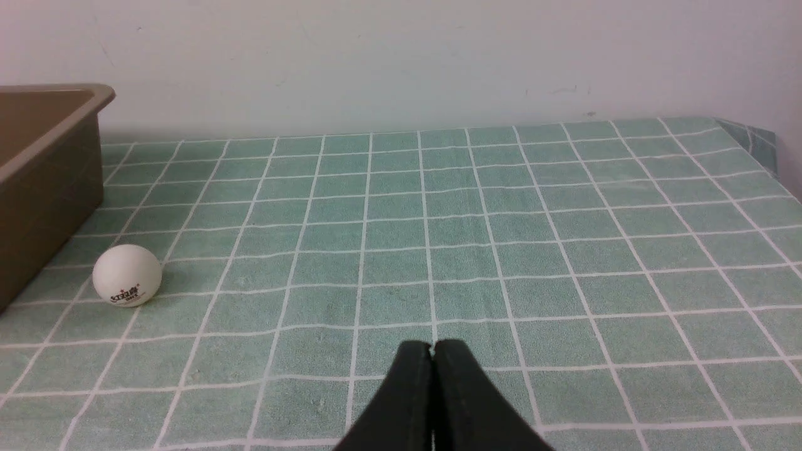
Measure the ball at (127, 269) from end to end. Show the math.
Real size ≈ 3.9 cm
Endpoints: (121, 306), (133, 244)
Apparent size = √((133 − 121)² + (306 − 244)²) = 63 px
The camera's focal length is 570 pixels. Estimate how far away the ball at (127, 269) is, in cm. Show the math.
Distance from the camera = focal length × real size / apparent size = 570 × 3.9 / 63 = 35.3 cm
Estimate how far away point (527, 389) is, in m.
0.301
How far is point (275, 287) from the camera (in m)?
0.377
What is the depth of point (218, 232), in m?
0.435
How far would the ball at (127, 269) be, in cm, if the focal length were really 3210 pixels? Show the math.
Distance from the camera = focal length × real size / apparent size = 3210 × 3.9 / 63 = 198.7 cm
